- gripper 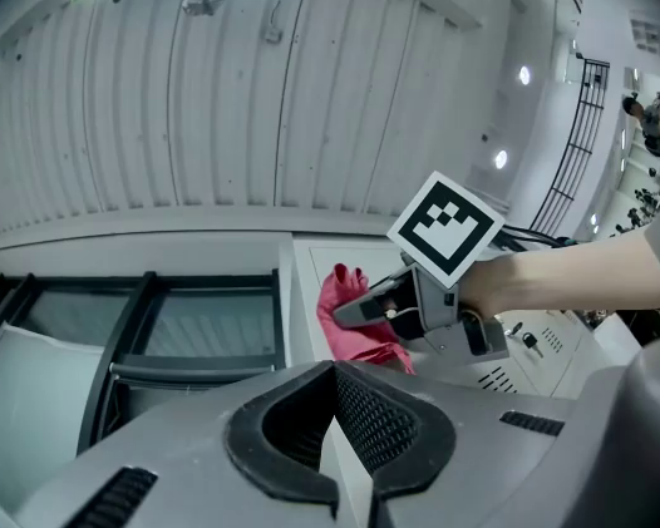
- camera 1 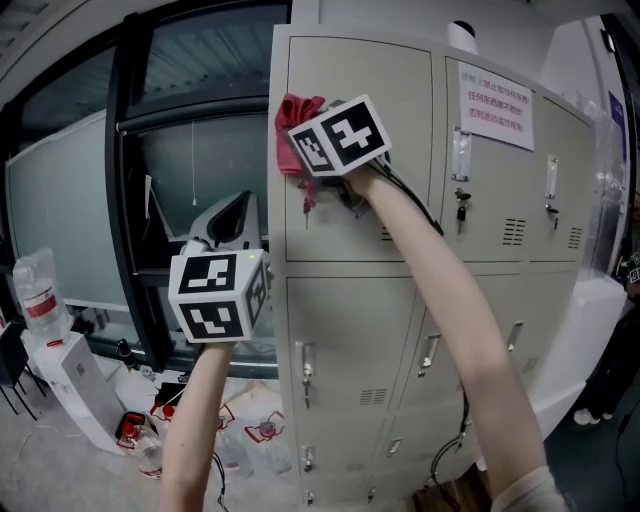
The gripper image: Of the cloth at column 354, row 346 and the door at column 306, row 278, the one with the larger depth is the door.
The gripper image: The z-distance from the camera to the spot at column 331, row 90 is 974 mm.
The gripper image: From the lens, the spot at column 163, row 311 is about 1062 mm away.
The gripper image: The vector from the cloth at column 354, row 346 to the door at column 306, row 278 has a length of 140 mm.
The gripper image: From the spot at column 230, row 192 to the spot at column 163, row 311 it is 981 mm.
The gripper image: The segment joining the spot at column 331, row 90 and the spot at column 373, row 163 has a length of 593 mm.
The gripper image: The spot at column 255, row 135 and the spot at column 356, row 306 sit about 1321 mm from each other.
